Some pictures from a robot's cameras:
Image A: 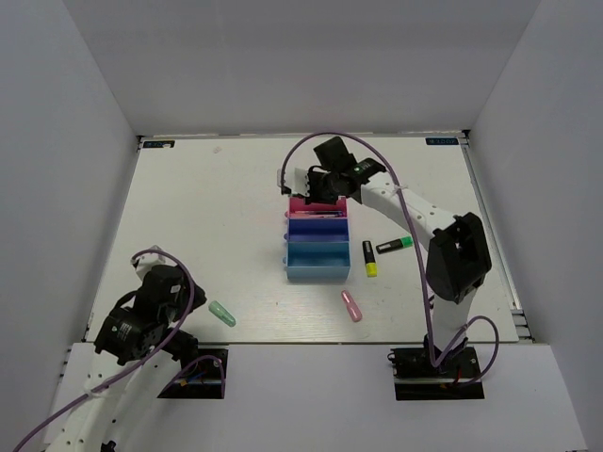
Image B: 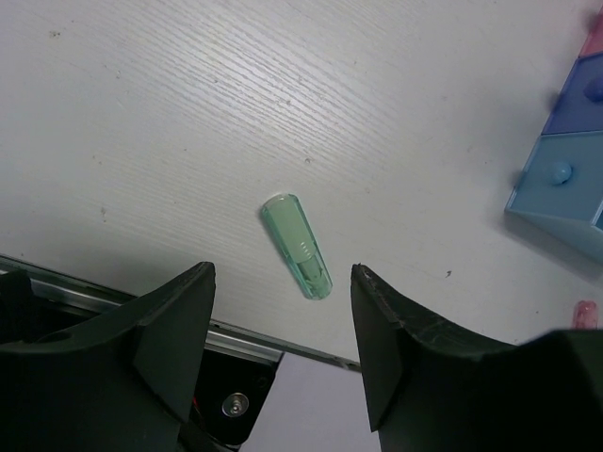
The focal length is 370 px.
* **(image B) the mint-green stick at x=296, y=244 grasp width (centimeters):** 3
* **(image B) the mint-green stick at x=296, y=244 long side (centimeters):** 9
